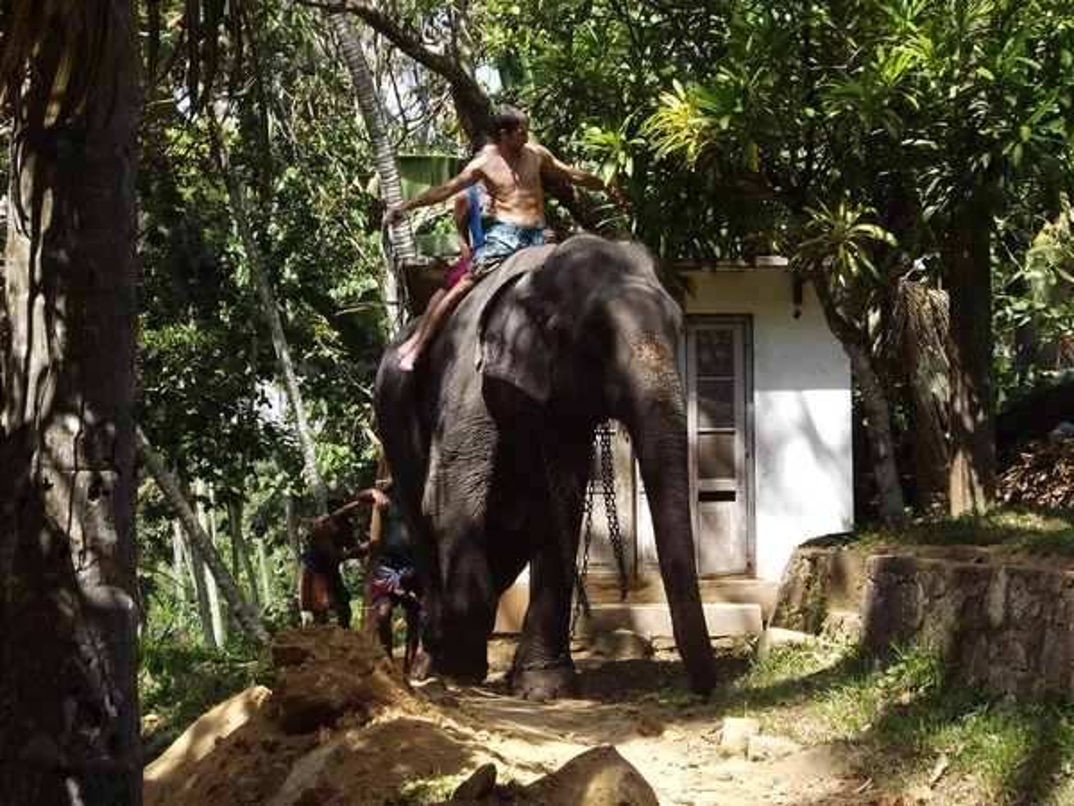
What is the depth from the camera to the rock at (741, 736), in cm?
737.5
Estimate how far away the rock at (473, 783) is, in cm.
515.6
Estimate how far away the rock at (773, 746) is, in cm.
713.7
